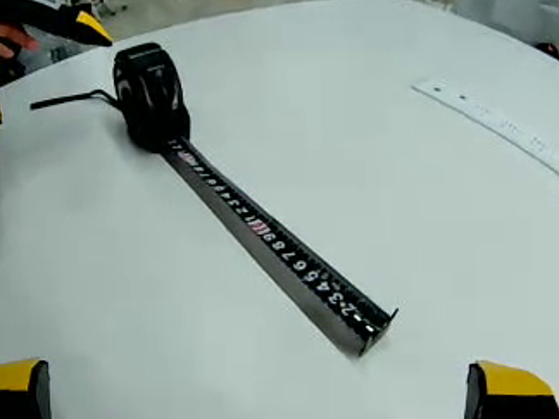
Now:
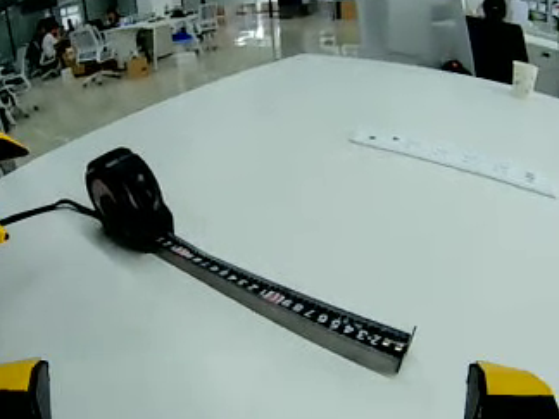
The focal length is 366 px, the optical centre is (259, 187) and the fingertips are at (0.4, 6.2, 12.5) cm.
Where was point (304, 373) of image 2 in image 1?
[266, 325]
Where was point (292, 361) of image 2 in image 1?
[258, 307]
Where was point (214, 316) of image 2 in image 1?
[200, 234]
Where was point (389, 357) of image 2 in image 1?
[355, 336]
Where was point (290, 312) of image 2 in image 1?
[269, 249]
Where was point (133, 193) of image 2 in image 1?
[149, 89]
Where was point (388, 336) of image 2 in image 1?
[364, 310]
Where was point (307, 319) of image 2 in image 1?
[283, 262]
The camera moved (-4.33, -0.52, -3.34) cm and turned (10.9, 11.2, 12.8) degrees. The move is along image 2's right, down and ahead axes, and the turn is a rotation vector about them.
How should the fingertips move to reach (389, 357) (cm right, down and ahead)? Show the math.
Same point in image 1: (355, 336)
Lens distortion: too large to triangulate
Depth ≈ 19.6 cm
Right of the camera ≈ 7.9 cm
Down from the camera ≈ 10.4 cm
From the fingertips = (right, down, depth) - fingertips = (7.9, 10.4, 19.6) - (0.4, 6.2, 12.5) = (7.5, 4.2, 7.1) cm
Is that point where the fingertips would close? no
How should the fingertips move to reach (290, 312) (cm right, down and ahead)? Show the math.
Same point in image 1: (269, 249)
Lens distortion: small
With the camera's turn undone = (269, 249) rotated by (-10.9, -11.2, -12.8) degrees = (219, 329)
Disparity in x = 219 - 290 = -71 px
Pixels from centre = 219 - 259 = -40 px
Depth = (focal length × move right - pixels from centre × move ahead) / disparity = (366 × (-4.33) - (-40) × (-3.34)) / (-71) = (-1584.78 - 133.6) / (-71) = -1718.38 / (-71) = 24.2 cm
Right of the camera ≈ 2.1 cm
Down from the camera ≈ 8.7 cm
From the fingertips = (right, down, depth) - fingertips = (2.1, 8.7, 24.2) - (0.4, 6.2, 12.5) = (1.7, 2.5, 11.7) cm
Is that point where the fingertips would close? no
